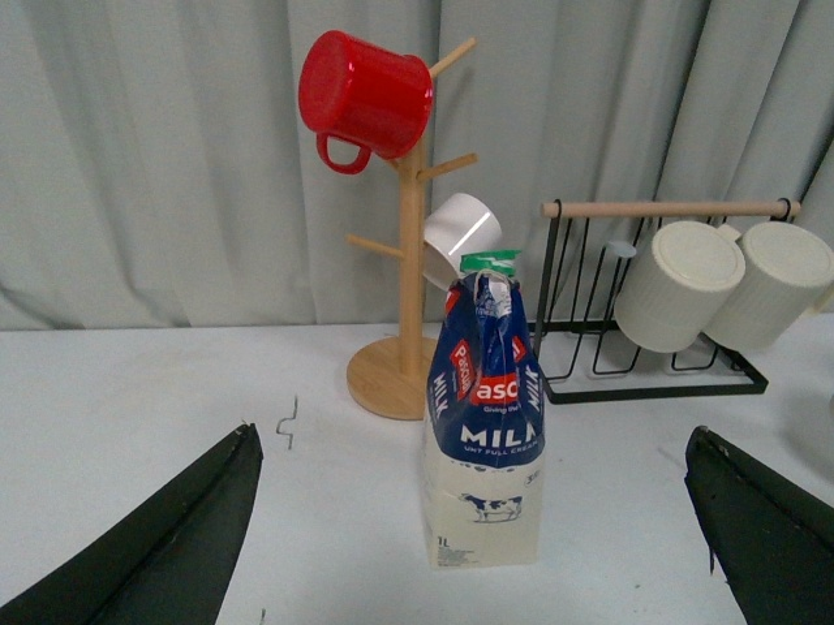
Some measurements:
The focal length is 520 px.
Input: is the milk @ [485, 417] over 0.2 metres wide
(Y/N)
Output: N
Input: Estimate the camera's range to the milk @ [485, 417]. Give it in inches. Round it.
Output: I'd estimate 11 inches.
